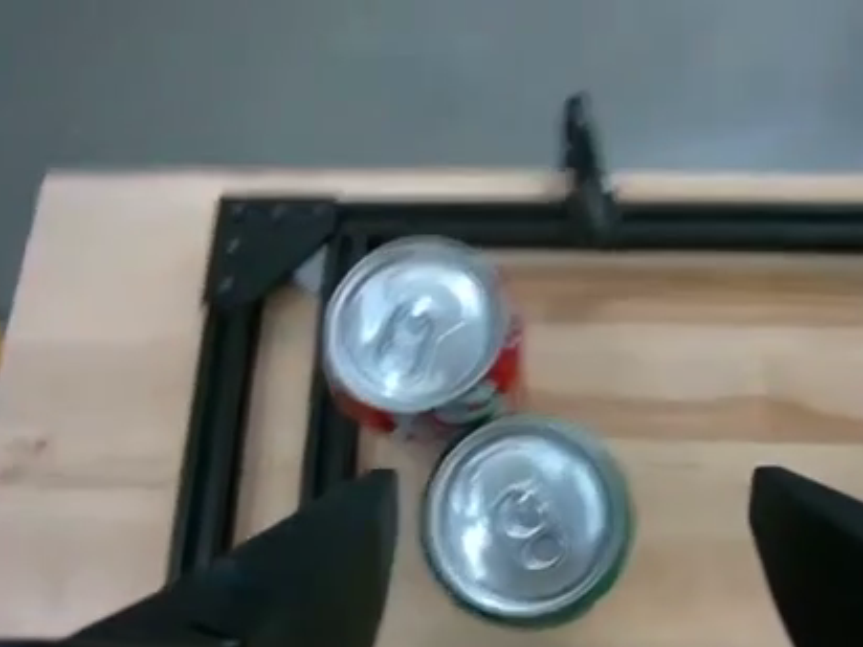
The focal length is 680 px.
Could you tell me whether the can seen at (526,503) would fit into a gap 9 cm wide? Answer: yes
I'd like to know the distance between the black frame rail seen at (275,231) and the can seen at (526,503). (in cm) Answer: 21.3
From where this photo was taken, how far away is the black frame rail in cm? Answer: 33.4
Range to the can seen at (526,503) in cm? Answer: 19.9
